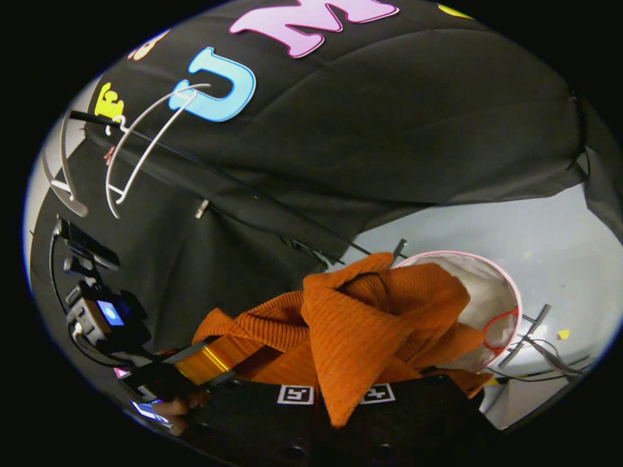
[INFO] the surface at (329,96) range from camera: 55 cm
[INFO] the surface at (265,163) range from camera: 80 cm
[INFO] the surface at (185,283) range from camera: 113 cm
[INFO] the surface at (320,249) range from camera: 126 cm
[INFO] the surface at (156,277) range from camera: 105 cm
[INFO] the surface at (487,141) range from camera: 43 cm
